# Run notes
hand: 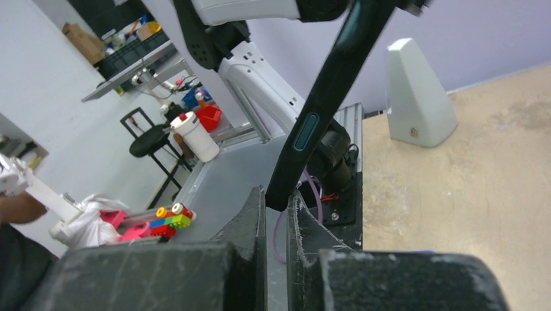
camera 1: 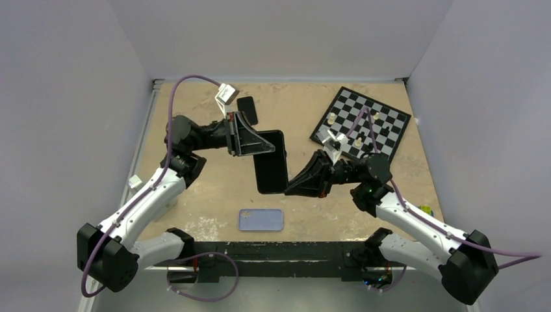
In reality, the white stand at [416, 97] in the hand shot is 99 millimetres wide.
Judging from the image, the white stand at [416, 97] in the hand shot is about 203 millimetres long.
